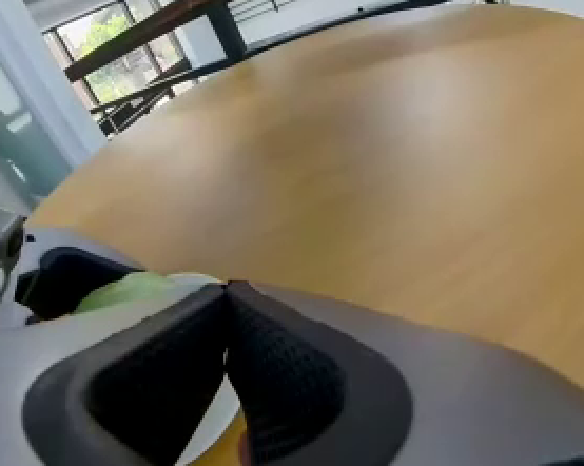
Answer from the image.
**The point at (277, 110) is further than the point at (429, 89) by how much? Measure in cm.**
Around 11.1cm

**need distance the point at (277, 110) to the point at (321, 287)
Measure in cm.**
Around 30.9cm

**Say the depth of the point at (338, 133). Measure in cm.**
Around 34.9cm

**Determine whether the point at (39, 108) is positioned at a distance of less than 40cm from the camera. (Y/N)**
N

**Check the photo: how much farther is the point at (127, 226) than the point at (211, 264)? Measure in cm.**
Around 9.1cm

